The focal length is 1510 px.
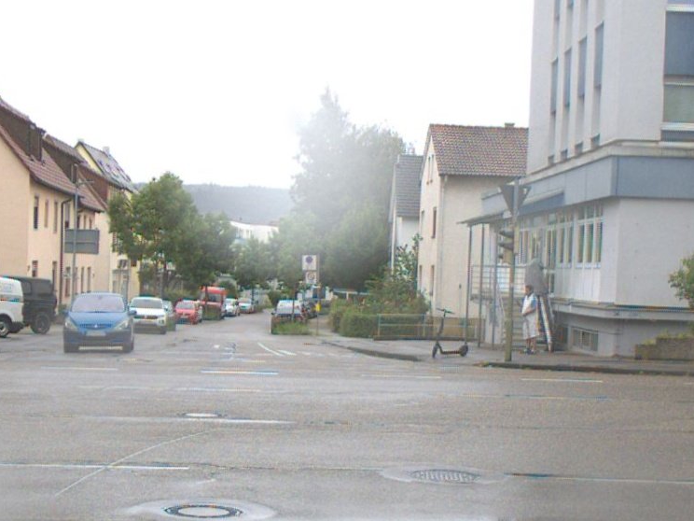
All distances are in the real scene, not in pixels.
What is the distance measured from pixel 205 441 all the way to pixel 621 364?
54.6 ft

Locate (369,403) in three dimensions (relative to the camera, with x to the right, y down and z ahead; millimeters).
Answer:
(347, 2073, 22815)

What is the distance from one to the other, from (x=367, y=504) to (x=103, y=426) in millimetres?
6273

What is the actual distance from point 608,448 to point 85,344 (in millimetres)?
21790

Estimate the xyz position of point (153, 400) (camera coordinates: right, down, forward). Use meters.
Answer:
(-2.96, 2.03, 22.83)

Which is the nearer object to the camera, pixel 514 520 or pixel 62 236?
pixel 514 520

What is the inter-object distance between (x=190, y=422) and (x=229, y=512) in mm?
6532

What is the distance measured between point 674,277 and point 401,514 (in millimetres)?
22318

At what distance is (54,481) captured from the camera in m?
14.7

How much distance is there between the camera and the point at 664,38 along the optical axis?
124 ft

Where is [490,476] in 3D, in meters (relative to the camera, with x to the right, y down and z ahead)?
(1.48, 2.13, 15.60)

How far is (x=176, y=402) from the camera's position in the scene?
22129mm

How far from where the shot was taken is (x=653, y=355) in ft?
114

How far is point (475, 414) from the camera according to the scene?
71.5 feet

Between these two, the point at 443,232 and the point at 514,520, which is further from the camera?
the point at 443,232

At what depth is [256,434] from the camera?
18873 mm

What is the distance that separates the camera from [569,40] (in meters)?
45.6

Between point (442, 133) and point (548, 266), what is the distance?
30808mm

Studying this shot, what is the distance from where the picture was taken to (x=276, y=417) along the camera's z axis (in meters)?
20.7

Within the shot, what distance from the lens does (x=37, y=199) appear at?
6686 cm
